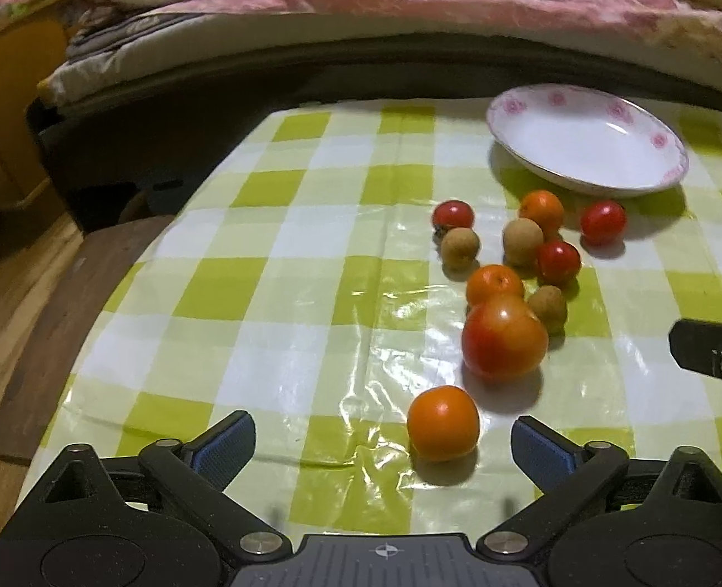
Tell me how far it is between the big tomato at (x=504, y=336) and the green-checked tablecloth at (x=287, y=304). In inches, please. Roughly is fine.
Around 5 in.
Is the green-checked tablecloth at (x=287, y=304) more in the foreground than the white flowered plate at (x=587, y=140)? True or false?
True.
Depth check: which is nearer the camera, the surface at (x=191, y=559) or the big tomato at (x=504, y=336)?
The surface at (x=191, y=559).
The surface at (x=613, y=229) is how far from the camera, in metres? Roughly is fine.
Around 0.25 m.
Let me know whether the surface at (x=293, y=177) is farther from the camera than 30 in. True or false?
False.
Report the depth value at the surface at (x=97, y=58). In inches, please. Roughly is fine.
Around 20 in.
